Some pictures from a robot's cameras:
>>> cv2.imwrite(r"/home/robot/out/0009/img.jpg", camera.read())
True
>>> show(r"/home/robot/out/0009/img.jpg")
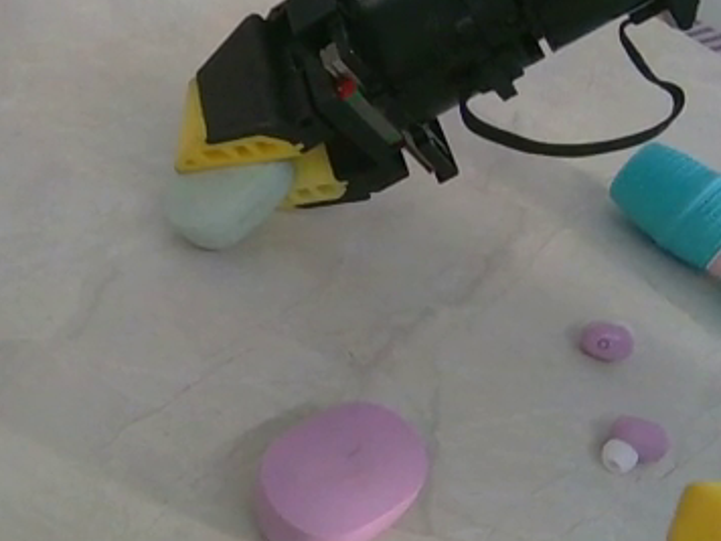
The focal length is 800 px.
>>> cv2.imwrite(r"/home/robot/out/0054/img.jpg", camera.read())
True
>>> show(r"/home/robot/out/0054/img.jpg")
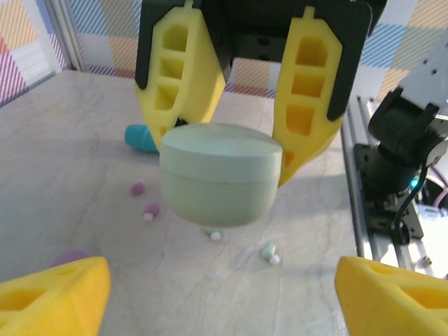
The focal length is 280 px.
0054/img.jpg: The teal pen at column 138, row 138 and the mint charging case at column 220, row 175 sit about four hundred twelve millimetres from each other.
